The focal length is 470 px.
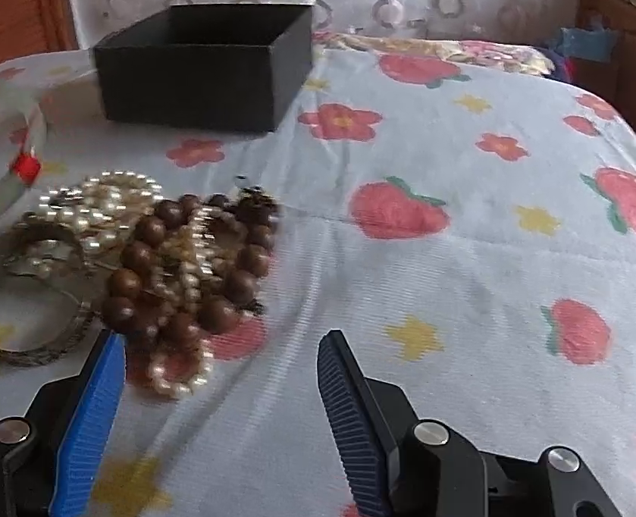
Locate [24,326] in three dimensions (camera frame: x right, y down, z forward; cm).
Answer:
(-11.7, 3.0, 16.1)

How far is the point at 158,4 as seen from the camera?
191.5 centimetres

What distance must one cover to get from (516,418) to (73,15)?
2.550 metres

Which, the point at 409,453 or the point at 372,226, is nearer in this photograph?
the point at 409,453

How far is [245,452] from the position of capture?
0.134 meters

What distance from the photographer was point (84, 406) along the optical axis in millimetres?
80

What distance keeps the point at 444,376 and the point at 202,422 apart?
0.276 ft

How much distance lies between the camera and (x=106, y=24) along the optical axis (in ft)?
6.501

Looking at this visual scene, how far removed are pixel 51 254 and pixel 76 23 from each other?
2418 millimetres

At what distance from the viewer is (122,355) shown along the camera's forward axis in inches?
4.31

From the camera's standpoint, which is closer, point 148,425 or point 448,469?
point 448,469

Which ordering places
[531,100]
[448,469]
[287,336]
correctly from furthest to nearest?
1. [531,100]
2. [287,336]
3. [448,469]

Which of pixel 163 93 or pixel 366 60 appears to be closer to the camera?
pixel 163 93

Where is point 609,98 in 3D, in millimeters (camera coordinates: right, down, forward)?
(1202, -591, 1526)

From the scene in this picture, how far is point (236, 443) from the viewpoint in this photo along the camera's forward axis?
0.136 meters

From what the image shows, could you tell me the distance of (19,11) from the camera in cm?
96.1

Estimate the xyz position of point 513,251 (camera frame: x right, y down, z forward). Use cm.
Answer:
(9.4, -0.2, 21.0)

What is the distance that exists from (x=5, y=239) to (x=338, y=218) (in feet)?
0.526

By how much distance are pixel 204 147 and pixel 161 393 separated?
0.168 metres

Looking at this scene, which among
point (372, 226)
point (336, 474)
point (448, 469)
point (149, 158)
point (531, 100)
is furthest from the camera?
point (531, 100)

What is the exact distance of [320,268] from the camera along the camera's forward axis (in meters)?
0.197

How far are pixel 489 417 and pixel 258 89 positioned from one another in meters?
0.213

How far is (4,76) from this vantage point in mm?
397
